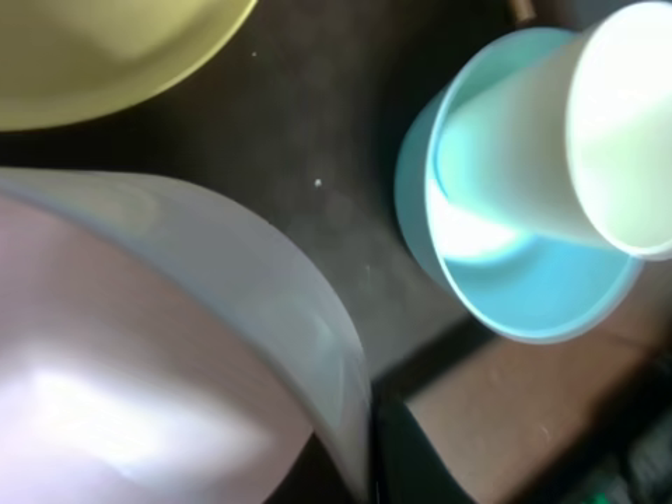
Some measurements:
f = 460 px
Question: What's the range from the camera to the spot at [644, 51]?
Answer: about 141 millimeters

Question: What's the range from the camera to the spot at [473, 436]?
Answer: about 232 millimeters

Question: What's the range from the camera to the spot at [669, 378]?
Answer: about 272 millimeters

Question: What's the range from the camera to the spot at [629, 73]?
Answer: about 149 millimeters

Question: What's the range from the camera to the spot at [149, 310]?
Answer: about 123 millimeters

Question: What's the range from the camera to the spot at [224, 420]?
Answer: about 129 millimeters

